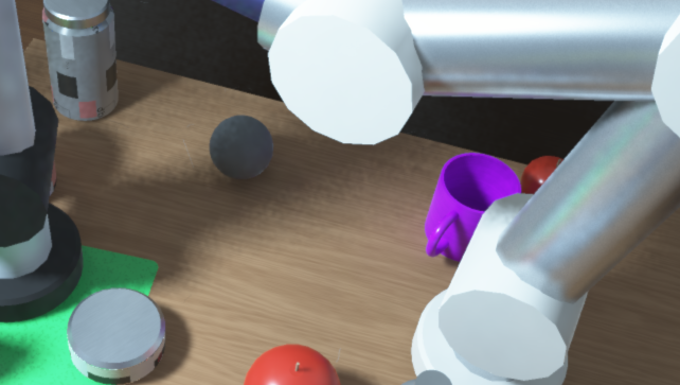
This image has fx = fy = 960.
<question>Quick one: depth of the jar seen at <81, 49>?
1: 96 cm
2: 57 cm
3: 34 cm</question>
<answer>1</answer>
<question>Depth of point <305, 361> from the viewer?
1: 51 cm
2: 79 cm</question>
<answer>2</answer>
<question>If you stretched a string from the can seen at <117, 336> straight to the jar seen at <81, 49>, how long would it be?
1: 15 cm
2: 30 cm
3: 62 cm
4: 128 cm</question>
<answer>2</answer>
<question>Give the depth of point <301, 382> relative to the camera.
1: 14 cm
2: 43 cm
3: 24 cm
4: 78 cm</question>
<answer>4</answer>
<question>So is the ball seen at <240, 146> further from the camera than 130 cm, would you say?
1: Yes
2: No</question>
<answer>2</answer>
